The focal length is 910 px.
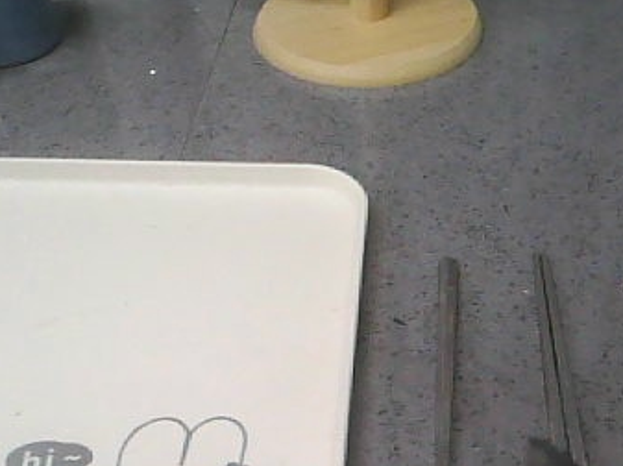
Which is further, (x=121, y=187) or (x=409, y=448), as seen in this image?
(x=121, y=187)

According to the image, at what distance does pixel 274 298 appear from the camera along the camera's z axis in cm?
40.8

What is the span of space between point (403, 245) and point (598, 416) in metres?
0.13

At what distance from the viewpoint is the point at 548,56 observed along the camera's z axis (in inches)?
22.61

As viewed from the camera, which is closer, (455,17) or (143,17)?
(455,17)

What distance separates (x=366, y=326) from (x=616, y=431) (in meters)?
0.11

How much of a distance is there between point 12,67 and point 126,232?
202 mm

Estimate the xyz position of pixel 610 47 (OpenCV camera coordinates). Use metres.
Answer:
(0.191, -0.118, 0.578)

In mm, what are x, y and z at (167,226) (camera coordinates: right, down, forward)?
(-71, -3, 455)

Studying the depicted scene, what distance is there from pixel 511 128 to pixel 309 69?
13.2 centimetres

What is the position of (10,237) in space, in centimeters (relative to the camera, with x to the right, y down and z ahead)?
(-14.6, 0.3, 45.6)

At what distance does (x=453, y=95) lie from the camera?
542 millimetres

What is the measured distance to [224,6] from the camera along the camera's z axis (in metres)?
0.65

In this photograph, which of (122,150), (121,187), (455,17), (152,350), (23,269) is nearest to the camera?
(152,350)

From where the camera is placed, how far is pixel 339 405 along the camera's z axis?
1.159 feet

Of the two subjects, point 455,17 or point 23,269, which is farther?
point 455,17

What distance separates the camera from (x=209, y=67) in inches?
23.03

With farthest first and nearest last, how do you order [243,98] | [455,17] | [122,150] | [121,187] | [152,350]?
[455,17] → [243,98] → [122,150] → [121,187] → [152,350]

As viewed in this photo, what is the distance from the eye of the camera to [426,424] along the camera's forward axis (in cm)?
34.9

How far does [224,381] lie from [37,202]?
165 mm

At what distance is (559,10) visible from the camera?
622 millimetres

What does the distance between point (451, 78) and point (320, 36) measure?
9.0 centimetres

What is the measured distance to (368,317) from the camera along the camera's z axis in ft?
1.30
